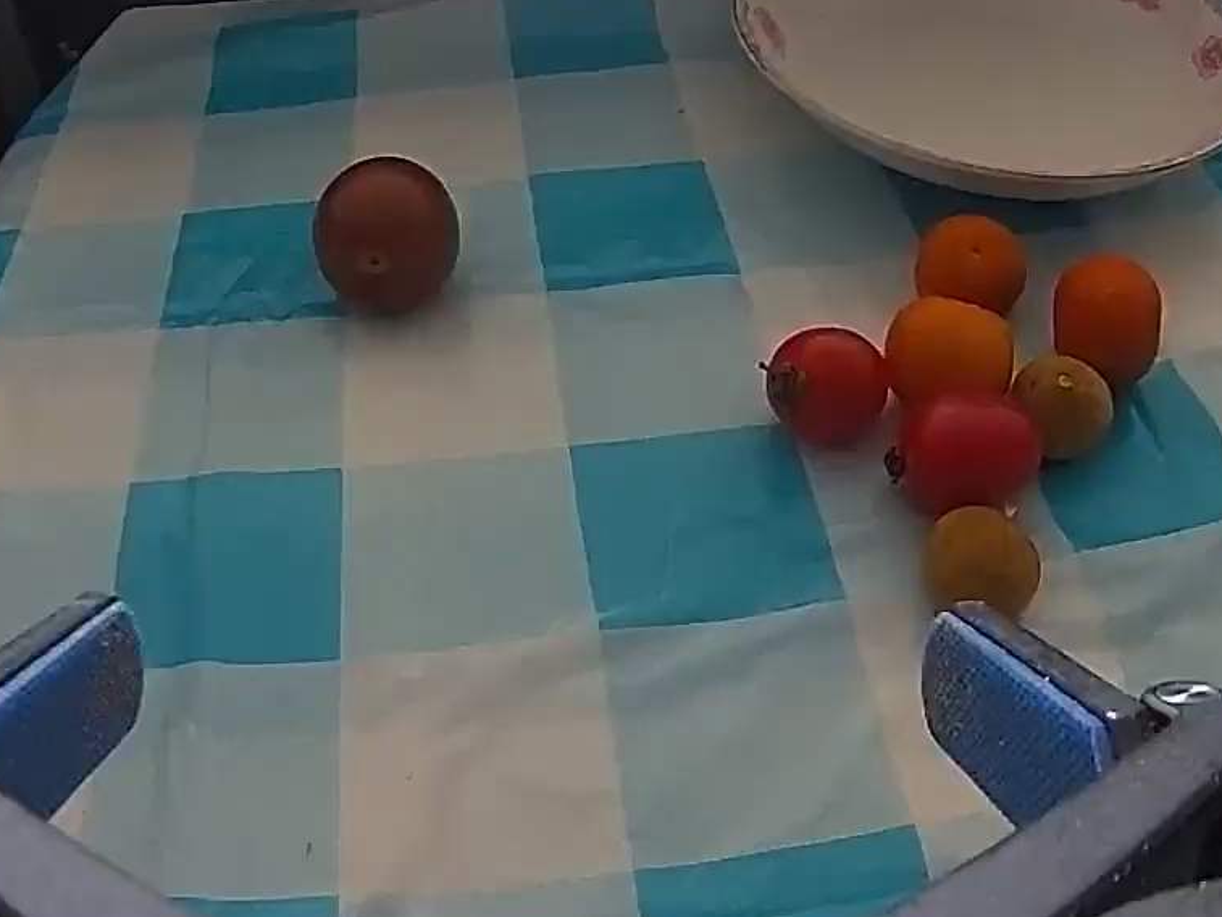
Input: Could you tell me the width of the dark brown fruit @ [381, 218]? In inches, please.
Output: 1.5
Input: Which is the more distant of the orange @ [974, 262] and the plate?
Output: plate
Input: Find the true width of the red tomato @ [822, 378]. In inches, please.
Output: 1.1
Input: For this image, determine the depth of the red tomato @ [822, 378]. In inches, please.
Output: 10.6
